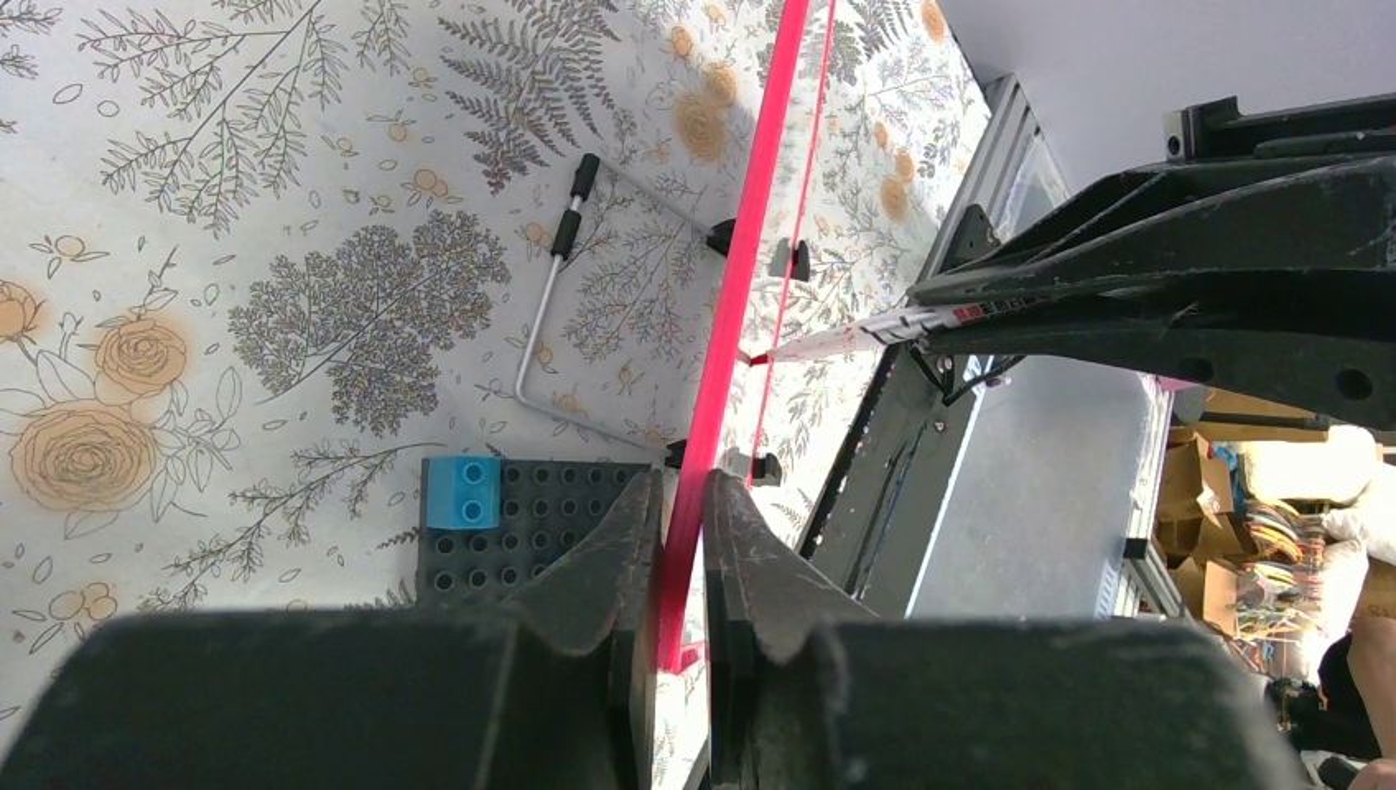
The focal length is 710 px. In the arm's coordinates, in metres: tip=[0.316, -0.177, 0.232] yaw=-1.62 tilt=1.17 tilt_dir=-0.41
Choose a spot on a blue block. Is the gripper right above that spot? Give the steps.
Blue block: pixel (463, 476)
Where the gripper would land: (380, 507)
Gap right in the image ≈ 0.026 m
Gap up in the image ≈ 0.013 m
Image right, in the arm's axes = (cos(yaw), sin(yaw)) = (cos(-1.62), sin(-1.62)) = (-0.049, -0.999)
Image up, in the arm's axes = (-sin(yaw), cos(yaw)) = (0.999, -0.049)
Move = gap right × image right + gap up × image up = 0.026 × (-0.049, -0.999) + 0.013 × (0.999, -0.049) = (0.012, -0.027) m
Target = tip + move = (0.316, -0.177) + (0.012, -0.027) = (0.328, -0.204) m
Length of the move = √(0.012² + (-0.027)²) = 0.030 m
Lined up (within 0.02 m)? 0.030 ≥ 0.02, so no
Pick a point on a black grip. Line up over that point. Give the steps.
Black grip: pixel (583, 180)
Where the gripper would land: (380, 507)
Gap right in the image ≈ 0.091 m
Gap up in the image ≈ 0.183 m
Image right, in the arm's axes = (cos(yaw), sin(yaw)) = (cos(-1.62), sin(-1.62)) = (-0.049, -0.999)
Image up, in the arm's axes = (-sin(yaw), cos(yaw)) = (0.999, -0.049)
Move = gap right × image right + gap up × image up = 0.091 × (-0.049, -0.999) + 0.183 × (0.999, -0.049) = (0.178, -0.100) m
Target = tip + move = (0.316, -0.177) + (0.178, -0.100) = (0.494, -0.277) m
Length of the move = √(0.178² + (-0.100)²) = 0.204 m
Lined up before moving (within 0.02 m)? 0.204 ≥ 0.02, so no
